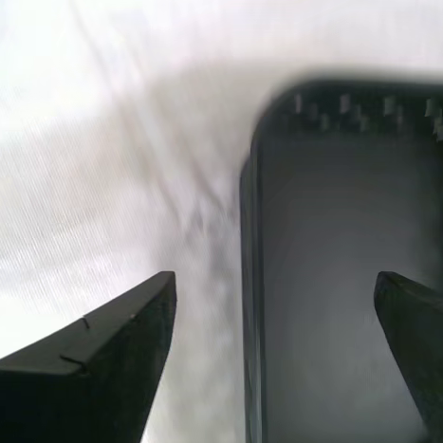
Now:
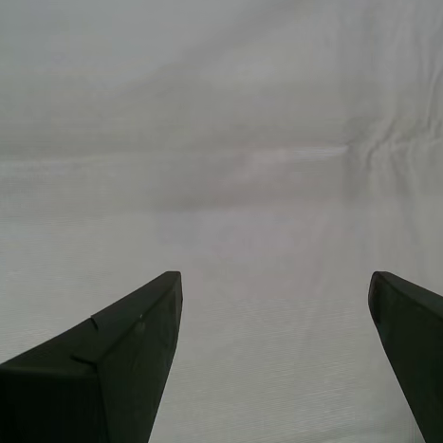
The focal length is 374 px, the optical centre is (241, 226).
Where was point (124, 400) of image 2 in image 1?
on the gripper
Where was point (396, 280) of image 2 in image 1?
on the gripper
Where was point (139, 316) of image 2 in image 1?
on the gripper
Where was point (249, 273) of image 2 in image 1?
out of view
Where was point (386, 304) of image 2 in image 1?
on the gripper
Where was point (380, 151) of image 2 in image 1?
out of view
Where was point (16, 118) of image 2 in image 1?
out of view
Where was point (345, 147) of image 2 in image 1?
out of view
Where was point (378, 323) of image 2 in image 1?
on the gripper
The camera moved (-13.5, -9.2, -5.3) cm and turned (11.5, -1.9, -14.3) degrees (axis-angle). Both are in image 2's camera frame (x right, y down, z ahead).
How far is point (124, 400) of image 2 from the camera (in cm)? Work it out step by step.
Match in image 1: it moves with the camera, so can't triangulate
Estimated depth ≈ 6.7 cm
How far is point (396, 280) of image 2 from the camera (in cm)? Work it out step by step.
Match in image 1: it moves with the camera, so can't triangulate
Estimated depth ≈ 9.6 cm
